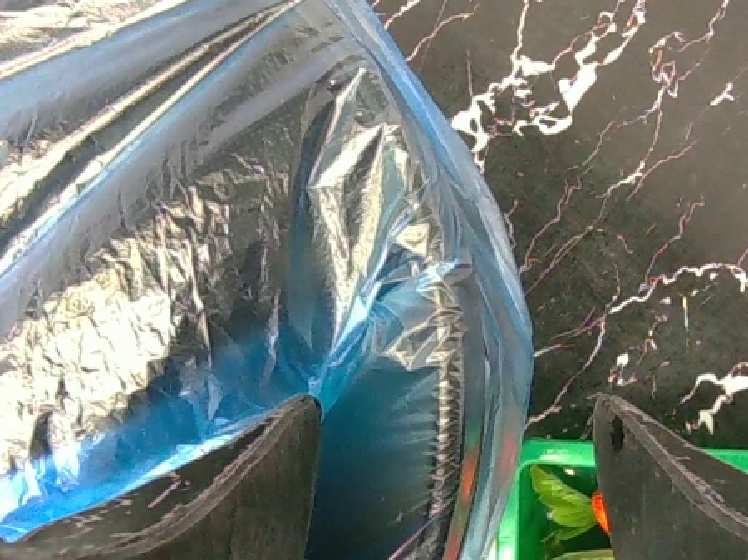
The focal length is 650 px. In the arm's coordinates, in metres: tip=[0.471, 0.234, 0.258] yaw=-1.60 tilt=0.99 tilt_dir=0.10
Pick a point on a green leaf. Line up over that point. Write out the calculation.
Green leaf: at (569, 509)
Spot straight below the gripper: (459, 414)
Offset right in the picture: about 0.016 m
Offset up in the picture: about -0.055 m
Picture right, in the arm's axes = (cos(yaw), sin(yaw)) = (cos(-1.60), sin(-1.60)) = (-0.029, -1.000)
Picture up, in the arm's axes = (-sin(yaw), cos(yaw)) = (1.000, -0.029)
Move = offset right * picture right + offset up * picture up = 0.016 * (-0.029, -1.000) + (-0.055) * (1.000, -0.029) = (-0.055, -0.014) m
Goal = tip + move = (0.471, 0.234) + (-0.055, -0.014) = (0.416, 0.220) m
Length of the move = sqrt((-0.055)^2 + (-0.014)^2) = 0.057 m
Lined up before moving (within 0.02 m)? 0.057 >= 0.02, so no
